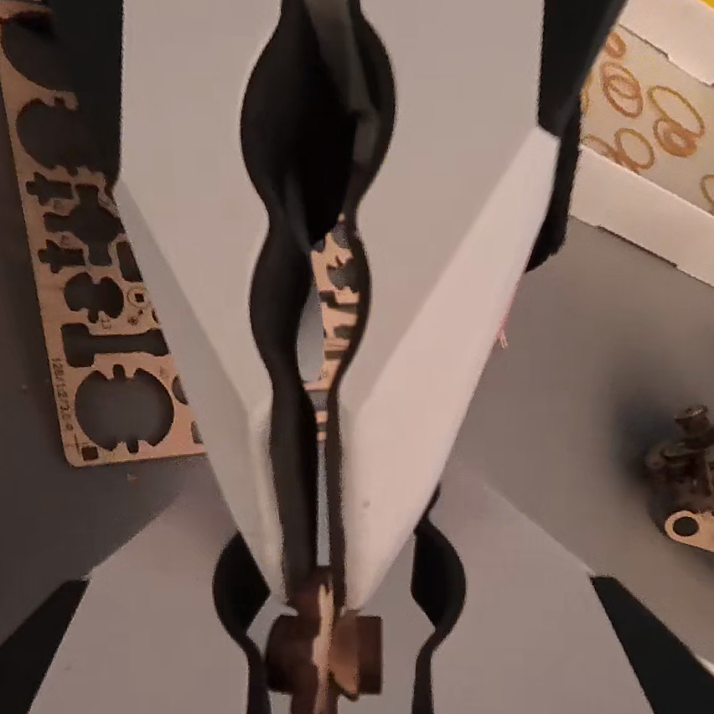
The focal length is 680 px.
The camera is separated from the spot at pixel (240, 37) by 106 mm.
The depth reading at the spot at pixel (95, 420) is 216 mm.
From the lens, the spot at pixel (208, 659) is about 75 mm away.
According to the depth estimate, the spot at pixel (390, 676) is 208 mm from the camera.
